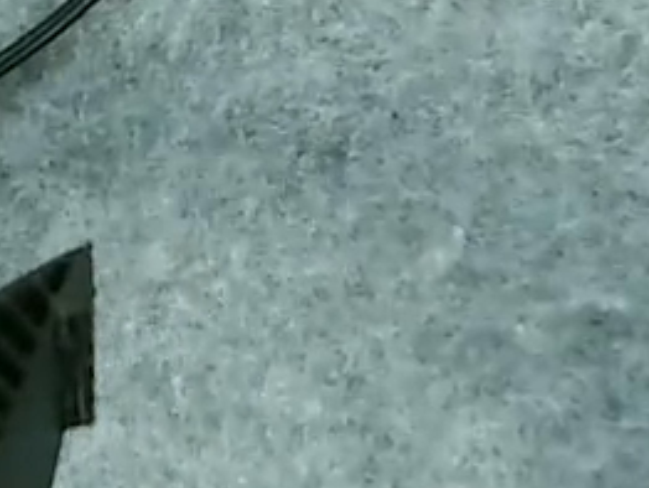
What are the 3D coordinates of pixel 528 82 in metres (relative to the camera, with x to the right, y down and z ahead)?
(0.029, -0.023, 0.164)

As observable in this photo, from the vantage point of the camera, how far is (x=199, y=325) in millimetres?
170

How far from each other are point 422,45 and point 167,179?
0.043 m

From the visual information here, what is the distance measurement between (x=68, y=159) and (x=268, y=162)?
31 millimetres

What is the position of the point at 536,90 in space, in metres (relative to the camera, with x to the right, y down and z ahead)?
(0.030, -0.022, 0.164)

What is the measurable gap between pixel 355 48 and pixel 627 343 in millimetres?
56

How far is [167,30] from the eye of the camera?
0.166 meters

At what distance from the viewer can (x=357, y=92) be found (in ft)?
0.542

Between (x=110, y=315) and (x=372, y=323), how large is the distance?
0.130ft

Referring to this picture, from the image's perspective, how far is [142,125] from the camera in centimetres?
16.8

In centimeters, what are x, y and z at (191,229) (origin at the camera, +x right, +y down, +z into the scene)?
(-2.0, -0.2, 16.9)

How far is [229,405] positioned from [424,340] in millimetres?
30

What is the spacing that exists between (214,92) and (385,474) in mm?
61

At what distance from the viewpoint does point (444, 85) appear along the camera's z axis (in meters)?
0.164

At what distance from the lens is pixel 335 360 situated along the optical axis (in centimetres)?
17.0

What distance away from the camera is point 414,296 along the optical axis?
16.8 centimetres

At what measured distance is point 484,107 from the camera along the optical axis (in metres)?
0.164

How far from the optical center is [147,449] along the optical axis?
17.3cm
